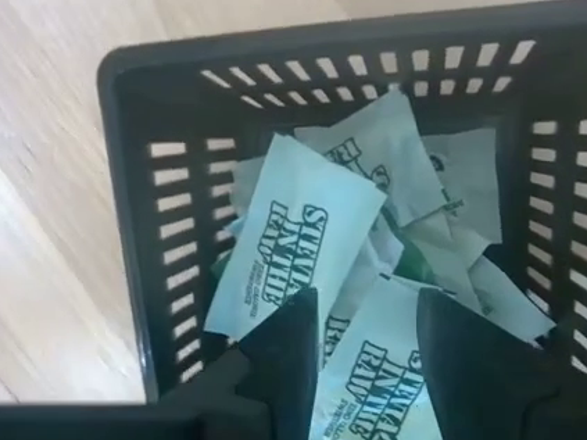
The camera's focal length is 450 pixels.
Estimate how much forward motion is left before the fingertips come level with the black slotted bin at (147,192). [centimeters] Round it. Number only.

1

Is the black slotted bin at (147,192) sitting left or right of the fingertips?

left

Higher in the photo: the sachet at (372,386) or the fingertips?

the fingertips

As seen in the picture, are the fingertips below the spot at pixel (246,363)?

no

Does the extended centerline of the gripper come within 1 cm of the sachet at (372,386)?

no

